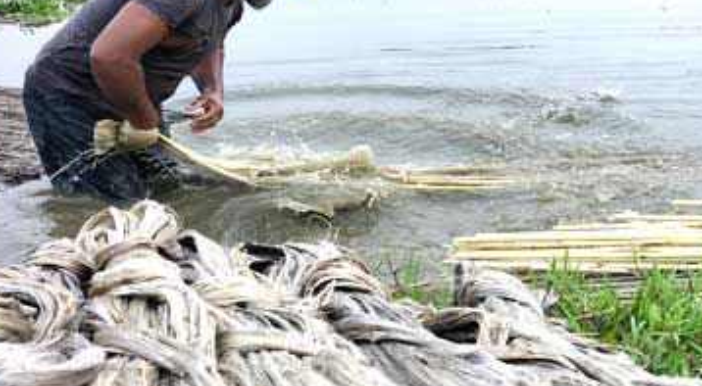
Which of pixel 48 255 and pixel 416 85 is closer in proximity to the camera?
pixel 48 255

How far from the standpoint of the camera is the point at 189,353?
5.42ft

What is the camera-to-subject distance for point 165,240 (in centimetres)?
227

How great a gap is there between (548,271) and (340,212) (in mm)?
1718

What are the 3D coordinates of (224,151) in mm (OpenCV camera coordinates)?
(-708, -233, 5312)

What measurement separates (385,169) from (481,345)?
2.90 meters

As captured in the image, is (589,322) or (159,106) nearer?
(589,322)

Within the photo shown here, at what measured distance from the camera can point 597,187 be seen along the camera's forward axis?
4655mm

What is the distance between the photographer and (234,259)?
227 cm

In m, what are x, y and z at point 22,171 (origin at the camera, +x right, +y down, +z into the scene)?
(-1.75, -0.11, 5.14)

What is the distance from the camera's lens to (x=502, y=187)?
462 centimetres

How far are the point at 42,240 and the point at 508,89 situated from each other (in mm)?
3641

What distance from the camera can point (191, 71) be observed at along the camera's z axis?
4.61m

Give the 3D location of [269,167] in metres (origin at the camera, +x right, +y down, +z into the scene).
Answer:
(-0.41, -0.13, 4.82)

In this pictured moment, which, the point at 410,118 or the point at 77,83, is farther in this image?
the point at 410,118

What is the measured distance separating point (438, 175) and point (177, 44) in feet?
4.73

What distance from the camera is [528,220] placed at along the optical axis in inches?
166

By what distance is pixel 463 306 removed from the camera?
7.49 ft

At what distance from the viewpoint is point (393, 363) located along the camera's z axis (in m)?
1.81

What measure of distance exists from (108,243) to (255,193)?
263 centimetres

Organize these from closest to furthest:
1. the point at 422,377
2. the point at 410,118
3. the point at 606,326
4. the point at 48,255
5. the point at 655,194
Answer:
the point at 422,377
the point at 48,255
the point at 606,326
the point at 655,194
the point at 410,118

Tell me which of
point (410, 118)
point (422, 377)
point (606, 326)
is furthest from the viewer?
point (410, 118)

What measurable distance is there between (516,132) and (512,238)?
273 centimetres
